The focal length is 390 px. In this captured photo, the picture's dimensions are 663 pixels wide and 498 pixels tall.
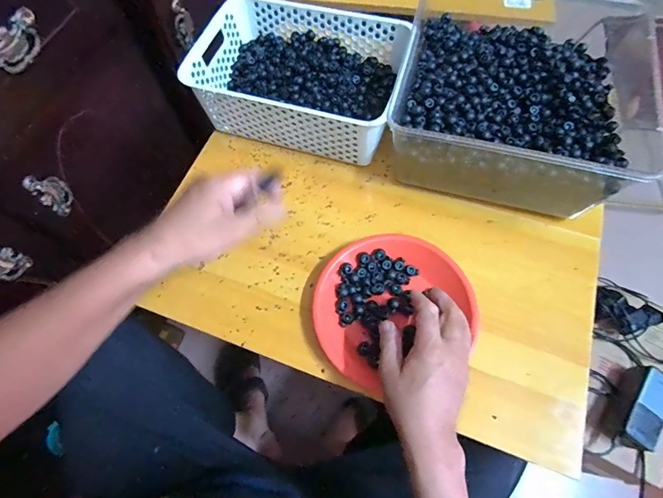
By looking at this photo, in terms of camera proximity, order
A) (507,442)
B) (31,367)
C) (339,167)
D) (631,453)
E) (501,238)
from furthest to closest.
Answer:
1. (631,453)
2. (339,167)
3. (501,238)
4. (507,442)
5. (31,367)

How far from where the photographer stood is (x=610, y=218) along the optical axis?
48.00 inches

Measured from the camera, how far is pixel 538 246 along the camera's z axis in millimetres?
537

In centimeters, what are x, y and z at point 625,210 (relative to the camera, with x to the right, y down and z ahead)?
(87.7, -11.6, 118.3)

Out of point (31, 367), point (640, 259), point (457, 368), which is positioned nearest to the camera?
point (31, 367)

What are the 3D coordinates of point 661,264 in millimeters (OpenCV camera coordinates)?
(939, 43, 1137)

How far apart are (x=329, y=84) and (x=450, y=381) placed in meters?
0.437

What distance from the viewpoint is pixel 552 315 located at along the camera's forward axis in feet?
1.630

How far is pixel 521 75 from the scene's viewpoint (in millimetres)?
547

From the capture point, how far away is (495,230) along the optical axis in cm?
54.9

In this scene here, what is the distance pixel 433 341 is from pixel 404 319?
104mm

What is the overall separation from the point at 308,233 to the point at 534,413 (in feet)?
1.145

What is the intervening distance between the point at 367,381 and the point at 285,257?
194mm

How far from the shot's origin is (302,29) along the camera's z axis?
616mm

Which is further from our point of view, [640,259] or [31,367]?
[640,259]

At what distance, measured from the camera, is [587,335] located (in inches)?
18.97

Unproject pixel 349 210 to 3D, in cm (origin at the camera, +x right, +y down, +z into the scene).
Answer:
(2.5, -5.7, 56.6)

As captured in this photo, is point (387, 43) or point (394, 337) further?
point (387, 43)

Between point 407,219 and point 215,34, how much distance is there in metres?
0.406

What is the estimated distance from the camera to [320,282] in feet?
1.636

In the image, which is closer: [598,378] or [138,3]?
[138,3]

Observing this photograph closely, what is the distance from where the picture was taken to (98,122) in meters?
0.589

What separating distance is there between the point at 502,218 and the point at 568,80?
209 mm
